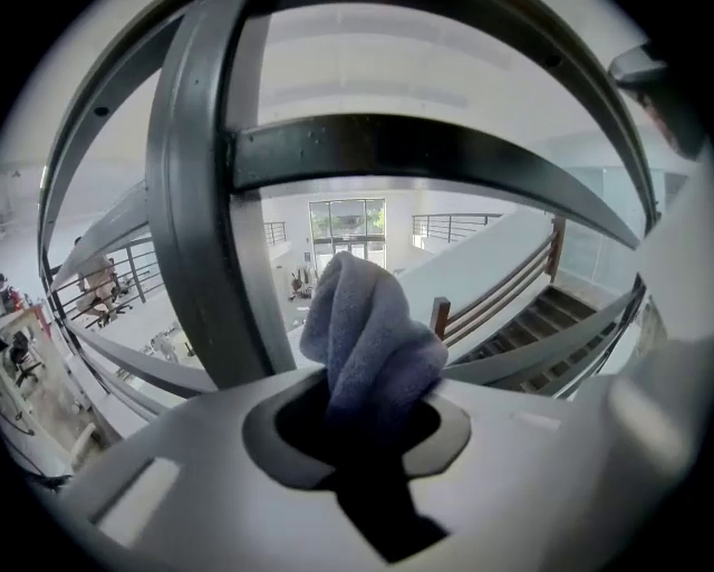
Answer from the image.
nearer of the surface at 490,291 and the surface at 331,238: the surface at 490,291
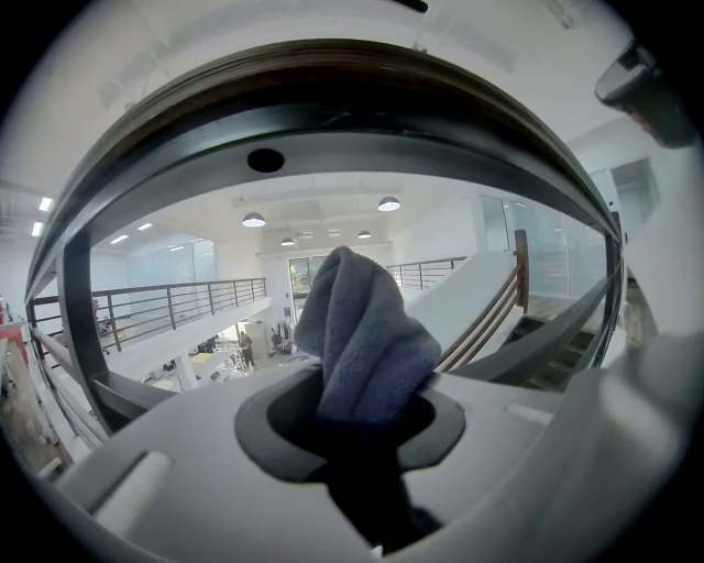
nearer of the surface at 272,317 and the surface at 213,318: the surface at 213,318
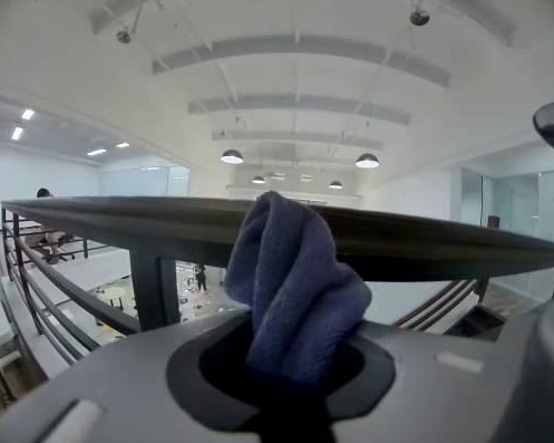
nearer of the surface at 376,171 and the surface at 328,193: the surface at 376,171
